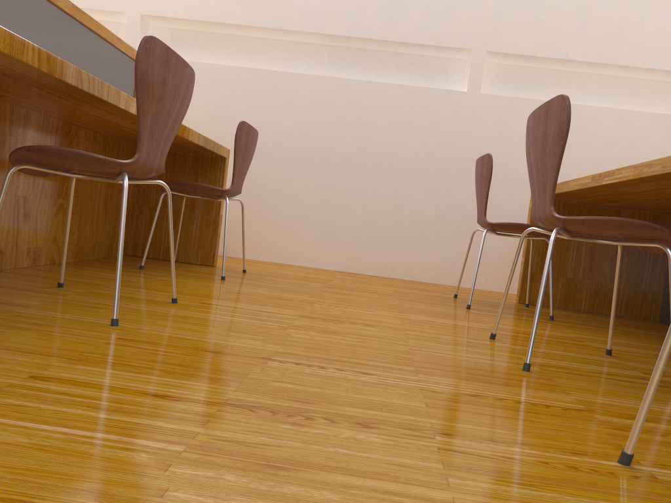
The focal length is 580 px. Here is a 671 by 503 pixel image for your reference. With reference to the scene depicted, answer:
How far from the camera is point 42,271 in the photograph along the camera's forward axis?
2.06m

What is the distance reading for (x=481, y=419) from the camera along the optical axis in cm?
99

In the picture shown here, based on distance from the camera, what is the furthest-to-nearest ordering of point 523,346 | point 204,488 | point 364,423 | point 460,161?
point 460,161 > point 523,346 > point 364,423 > point 204,488

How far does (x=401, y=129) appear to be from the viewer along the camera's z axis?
11.9ft

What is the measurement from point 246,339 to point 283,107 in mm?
2558

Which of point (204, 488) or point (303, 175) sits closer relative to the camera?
point (204, 488)

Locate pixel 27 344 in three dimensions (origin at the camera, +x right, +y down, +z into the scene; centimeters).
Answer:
(-59, 18, 110)

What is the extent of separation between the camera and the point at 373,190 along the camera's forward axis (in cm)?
366

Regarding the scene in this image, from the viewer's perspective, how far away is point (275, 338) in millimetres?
1438

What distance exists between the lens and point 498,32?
3.57 meters

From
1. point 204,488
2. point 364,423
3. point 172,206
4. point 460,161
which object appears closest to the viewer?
point 204,488

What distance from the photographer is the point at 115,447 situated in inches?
27.7

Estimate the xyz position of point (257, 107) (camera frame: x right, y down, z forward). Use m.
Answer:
(-0.49, -0.91, 3.69)

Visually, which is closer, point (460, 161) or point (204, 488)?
point (204, 488)

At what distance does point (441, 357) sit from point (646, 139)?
9.19ft

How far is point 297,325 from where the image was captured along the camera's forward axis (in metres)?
1.65

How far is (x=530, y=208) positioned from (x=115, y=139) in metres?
2.09

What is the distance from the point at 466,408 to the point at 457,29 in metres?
3.07

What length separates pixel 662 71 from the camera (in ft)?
11.7

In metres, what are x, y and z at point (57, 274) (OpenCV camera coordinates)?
(-0.98, 0.08, 2.05)

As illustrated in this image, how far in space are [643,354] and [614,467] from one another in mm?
1217

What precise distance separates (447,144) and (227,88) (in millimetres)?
1440

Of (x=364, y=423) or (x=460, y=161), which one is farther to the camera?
(x=460, y=161)
